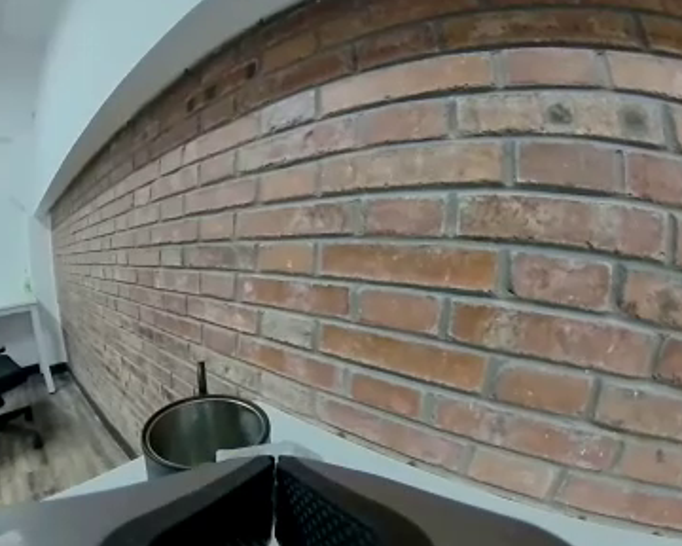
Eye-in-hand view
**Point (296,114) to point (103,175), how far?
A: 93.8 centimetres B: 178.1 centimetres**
A

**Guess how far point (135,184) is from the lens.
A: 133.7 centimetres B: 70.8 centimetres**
B

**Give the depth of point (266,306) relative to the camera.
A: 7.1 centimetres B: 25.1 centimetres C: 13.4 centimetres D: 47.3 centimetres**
D

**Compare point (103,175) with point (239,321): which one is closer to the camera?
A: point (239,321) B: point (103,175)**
A

